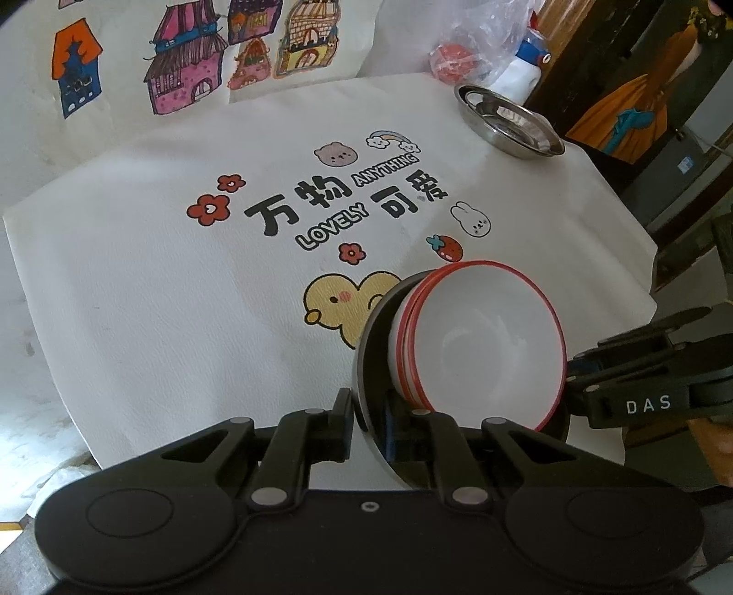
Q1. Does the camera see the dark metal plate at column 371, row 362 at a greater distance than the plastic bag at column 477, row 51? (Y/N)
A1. N.

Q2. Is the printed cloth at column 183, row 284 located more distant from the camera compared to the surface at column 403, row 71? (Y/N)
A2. N.

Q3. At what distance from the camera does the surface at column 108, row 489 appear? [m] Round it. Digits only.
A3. 0.05

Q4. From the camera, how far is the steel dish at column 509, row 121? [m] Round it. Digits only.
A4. 0.42

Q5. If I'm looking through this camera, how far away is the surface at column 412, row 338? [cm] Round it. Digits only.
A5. 14

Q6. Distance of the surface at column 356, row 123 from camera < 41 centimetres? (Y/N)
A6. Y.

